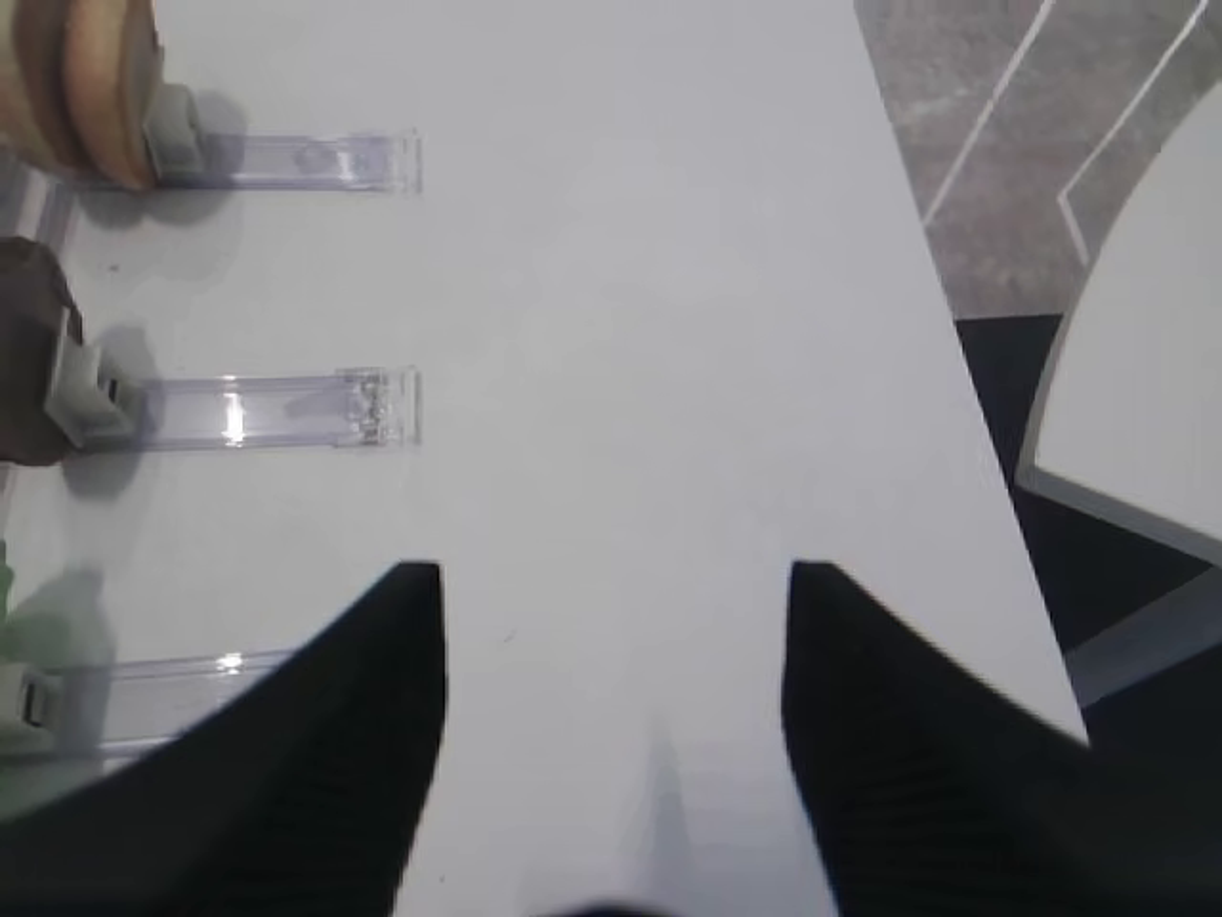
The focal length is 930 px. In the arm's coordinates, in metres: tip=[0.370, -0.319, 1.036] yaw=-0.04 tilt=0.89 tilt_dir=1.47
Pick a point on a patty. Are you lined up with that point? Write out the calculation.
Patty: pixel (31, 365)
Where the gripper would land if it went straight down: (555, 833)
Error right in the image ≈ -0.202 m
Error up in the image ≈ 0.155 m
Image right, in the arm's axes = (cos(yaw), sin(yaw)) = (cos(-0.04), sin(-0.04)) = (0.999, -0.040)
Image up, in the arm's axes = (-sin(yaw), cos(yaw)) = (0.040, 0.999)
Move = error right × image right + error up × image up = -0.202 × (0.999, -0.040) + 0.155 × (0.040, 0.999) = (-0.196, 0.163) m
New position = tip + move = (0.370, -0.319) + (-0.196, 0.163) = (0.174, -0.156) m
Distance to move = √((-0.196)² + 0.163²) = 0.255 m
Lined up (within 0.02 m)? 0.255 ≥ 0.02, so no
